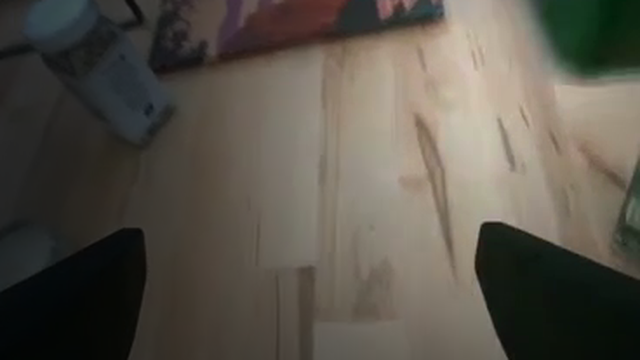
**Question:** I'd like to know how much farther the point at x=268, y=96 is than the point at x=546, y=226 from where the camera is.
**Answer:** About 9.2 centimetres further away.

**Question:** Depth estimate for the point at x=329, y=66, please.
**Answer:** The camera is 37.6 centimetres from the point at x=329, y=66.

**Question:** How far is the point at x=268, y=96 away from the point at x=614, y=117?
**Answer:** Somewhere around 20.2 centimetres.

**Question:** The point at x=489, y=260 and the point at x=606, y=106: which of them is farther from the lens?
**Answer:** The point at x=606, y=106 is further away.

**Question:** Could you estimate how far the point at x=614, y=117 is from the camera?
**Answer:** Close to 30.5 centimetres.

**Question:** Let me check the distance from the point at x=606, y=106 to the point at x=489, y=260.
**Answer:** It's about 24.2 centimetres.

